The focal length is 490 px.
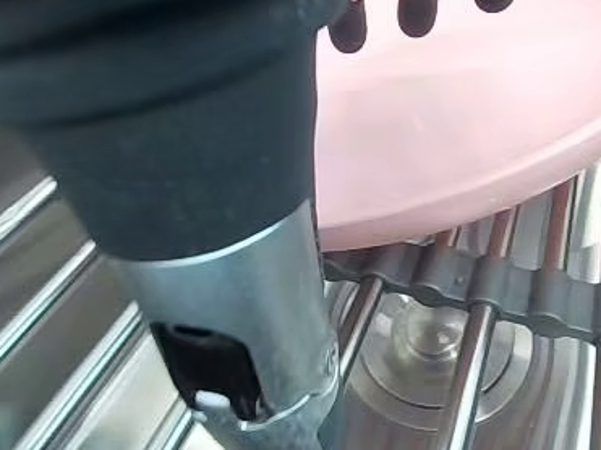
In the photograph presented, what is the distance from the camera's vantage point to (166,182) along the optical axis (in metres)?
0.06

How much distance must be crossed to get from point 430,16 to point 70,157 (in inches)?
5.92

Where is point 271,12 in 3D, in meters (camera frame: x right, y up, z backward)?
(-0.003, 0.021, -0.047)

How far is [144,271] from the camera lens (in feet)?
0.21

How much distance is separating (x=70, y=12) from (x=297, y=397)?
0.06 metres

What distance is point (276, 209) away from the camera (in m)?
0.06

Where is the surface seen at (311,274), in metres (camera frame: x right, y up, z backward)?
(0.002, -0.007, -0.071)

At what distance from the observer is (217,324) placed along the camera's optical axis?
0.07m

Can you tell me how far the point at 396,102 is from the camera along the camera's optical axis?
207mm

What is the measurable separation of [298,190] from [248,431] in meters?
0.04

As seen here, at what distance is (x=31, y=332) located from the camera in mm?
166

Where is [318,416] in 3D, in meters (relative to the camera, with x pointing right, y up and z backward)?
(0.003, -0.032, -0.084)

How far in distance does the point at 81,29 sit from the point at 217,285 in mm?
33

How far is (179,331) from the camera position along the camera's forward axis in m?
0.07

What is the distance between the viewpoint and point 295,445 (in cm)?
8.5

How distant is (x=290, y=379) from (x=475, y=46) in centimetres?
18.7

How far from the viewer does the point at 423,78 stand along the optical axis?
0.21m

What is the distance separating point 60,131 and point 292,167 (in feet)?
0.08
